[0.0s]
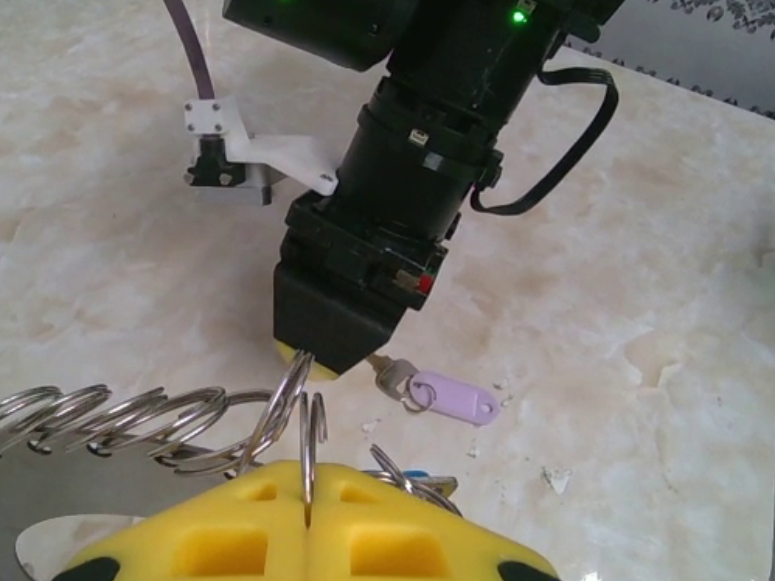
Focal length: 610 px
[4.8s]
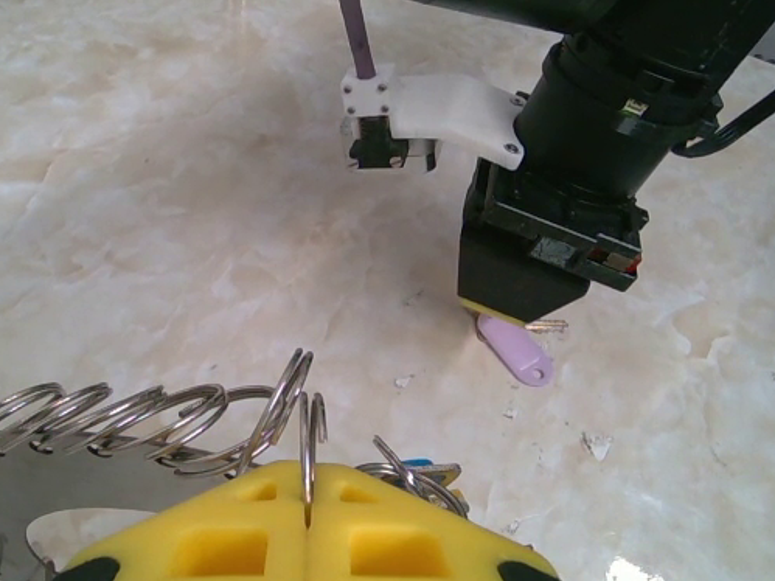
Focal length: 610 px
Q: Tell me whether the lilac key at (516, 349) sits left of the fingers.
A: no
